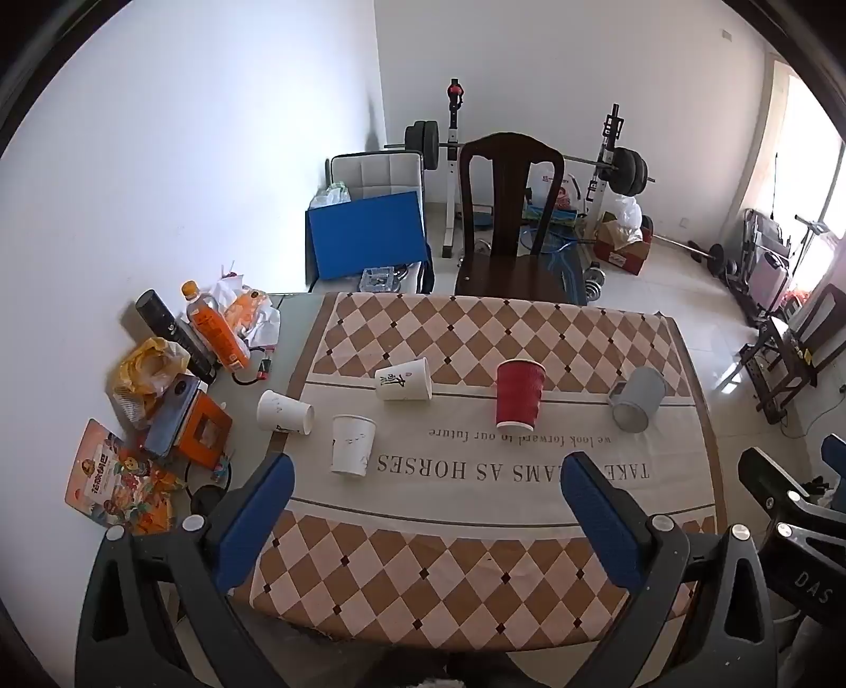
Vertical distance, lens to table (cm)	51
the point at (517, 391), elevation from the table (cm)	7
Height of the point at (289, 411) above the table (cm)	6
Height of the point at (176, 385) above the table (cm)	13
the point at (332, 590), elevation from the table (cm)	0
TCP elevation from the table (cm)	39
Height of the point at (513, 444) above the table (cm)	0
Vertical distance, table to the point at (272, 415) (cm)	6
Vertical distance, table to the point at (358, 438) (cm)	6
